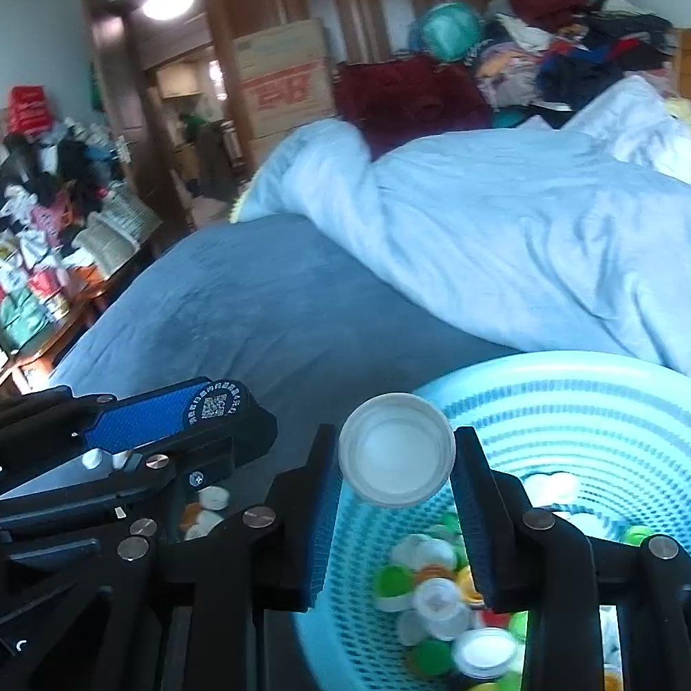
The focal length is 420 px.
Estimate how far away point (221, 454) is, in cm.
12.2
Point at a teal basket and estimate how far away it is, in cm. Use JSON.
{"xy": [658, 452], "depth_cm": 31.7}
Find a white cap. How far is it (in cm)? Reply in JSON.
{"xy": [395, 440], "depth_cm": 11.5}
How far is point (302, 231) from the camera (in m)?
1.164
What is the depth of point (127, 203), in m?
1.818
